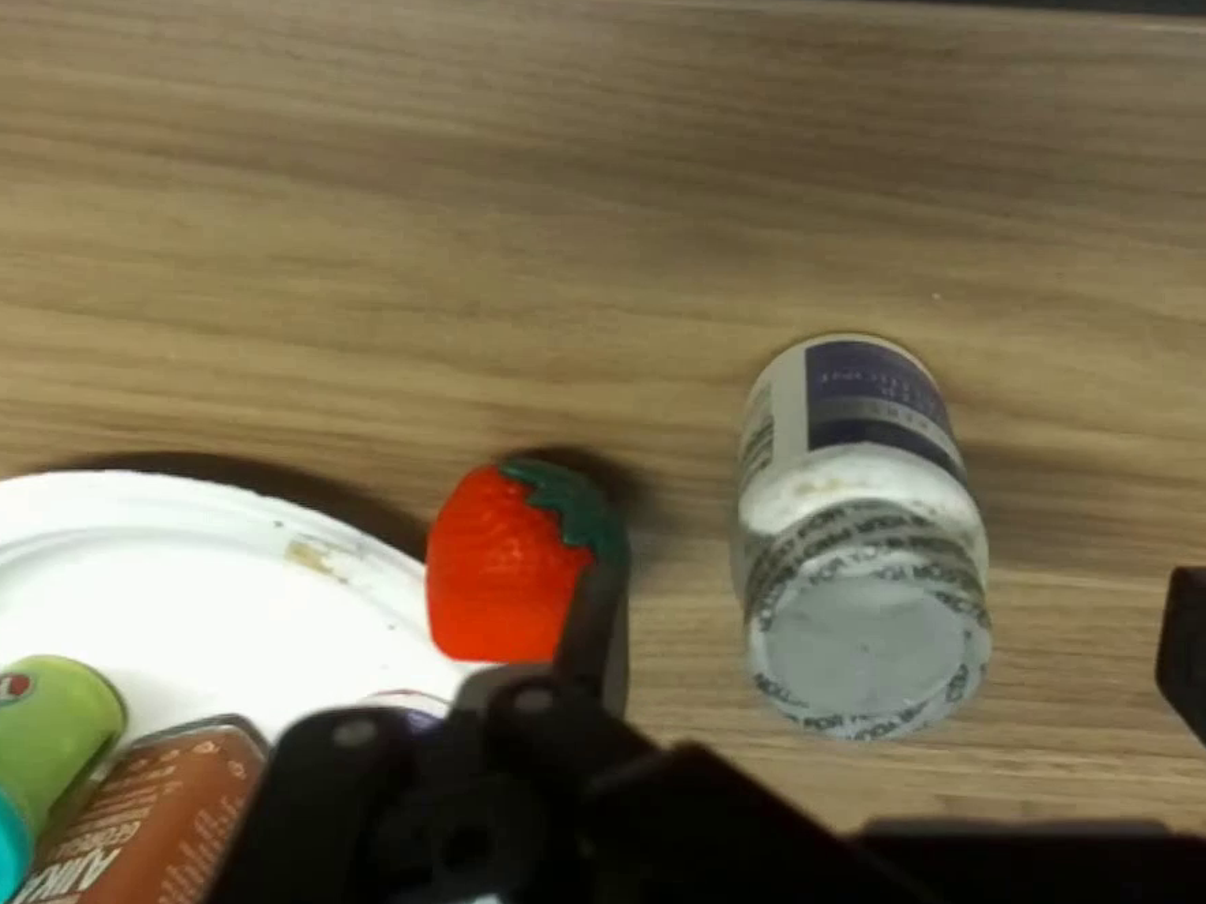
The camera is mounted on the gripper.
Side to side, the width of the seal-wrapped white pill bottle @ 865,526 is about 4.4 cm.
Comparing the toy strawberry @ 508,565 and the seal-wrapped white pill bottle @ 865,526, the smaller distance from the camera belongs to the seal-wrapped white pill bottle.
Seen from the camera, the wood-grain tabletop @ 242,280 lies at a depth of 22.8 cm.
